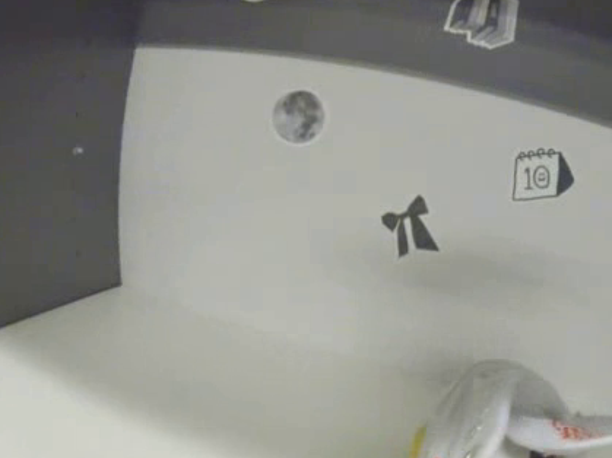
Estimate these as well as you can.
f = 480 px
> What is the depth value of the spot at (454, 301)?
316 millimetres
> What is the depth value of the spot at (365, 59)?
293 millimetres
> What is the depth value of the spot at (133, 29)?
338 millimetres
> What is the depth value of the spot at (70, 85)?
299 millimetres
> What is the depth value of the spot at (95, 60)?
314 millimetres
> What is the depth value of the spot at (360, 202)?
322 millimetres
> please estimate depth for the spot at (95, 34)
300 millimetres
